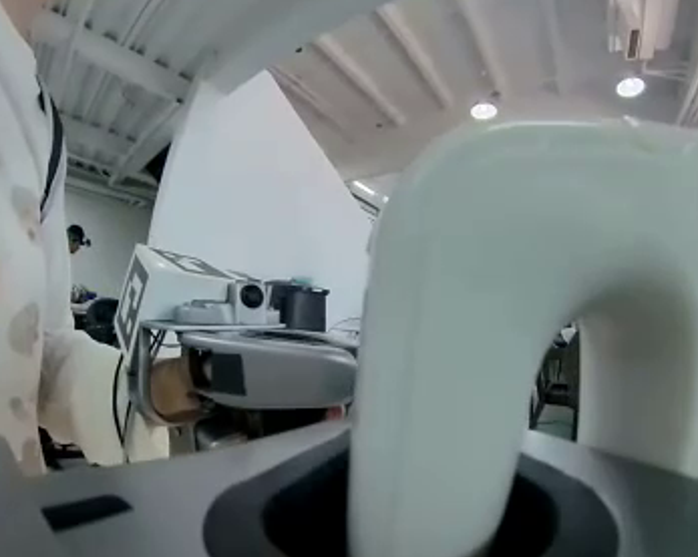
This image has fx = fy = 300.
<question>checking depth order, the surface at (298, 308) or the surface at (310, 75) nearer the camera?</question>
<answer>the surface at (298, 308)</answer>
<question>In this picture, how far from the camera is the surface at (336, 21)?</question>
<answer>1.40 metres</answer>
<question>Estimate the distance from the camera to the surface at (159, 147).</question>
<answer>2.99 metres</answer>
